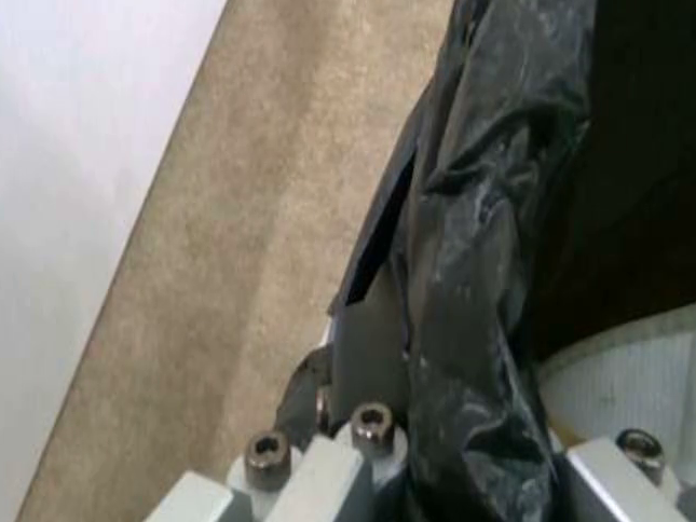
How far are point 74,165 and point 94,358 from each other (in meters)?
0.152

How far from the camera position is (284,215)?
59.0cm

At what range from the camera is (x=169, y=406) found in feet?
1.611

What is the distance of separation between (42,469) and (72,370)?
6.8cm

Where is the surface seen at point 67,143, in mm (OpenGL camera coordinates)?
(-206, 64, -401)

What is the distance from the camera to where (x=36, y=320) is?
0.410 meters

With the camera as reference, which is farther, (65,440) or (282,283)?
(282,283)

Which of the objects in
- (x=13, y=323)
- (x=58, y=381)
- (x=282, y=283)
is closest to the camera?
(x=13, y=323)

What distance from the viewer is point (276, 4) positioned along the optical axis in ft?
2.410

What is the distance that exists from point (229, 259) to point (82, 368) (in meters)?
0.158

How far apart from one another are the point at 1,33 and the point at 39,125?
56 millimetres

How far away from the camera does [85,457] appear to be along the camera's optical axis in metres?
0.465

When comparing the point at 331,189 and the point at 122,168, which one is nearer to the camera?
the point at 122,168

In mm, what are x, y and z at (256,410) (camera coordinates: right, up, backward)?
(-85, -106, -498)

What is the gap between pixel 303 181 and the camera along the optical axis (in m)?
0.612

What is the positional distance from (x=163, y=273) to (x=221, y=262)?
0.058 meters

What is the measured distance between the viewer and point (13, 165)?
13.61 inches

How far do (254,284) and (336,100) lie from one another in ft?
0.728

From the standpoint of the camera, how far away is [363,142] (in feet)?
2.134

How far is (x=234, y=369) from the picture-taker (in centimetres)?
51.2

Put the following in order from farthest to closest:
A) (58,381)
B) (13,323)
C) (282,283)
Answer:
(282,283)
(58,381)
(13,323)

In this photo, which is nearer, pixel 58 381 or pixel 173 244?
pixel 58 381

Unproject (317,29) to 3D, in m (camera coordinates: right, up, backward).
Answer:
(-0.039, 0.233, -0.726)
